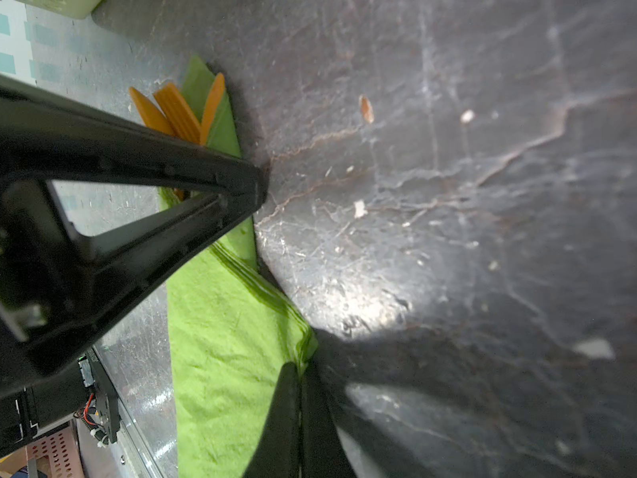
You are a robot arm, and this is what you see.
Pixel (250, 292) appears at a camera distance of 106 mm.
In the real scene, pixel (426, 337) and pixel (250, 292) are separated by 65 mm, point to point.
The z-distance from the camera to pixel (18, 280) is 59 mm.
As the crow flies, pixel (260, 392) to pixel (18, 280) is 86 mm.
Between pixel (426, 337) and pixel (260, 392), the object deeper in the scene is pixel (260, 392).
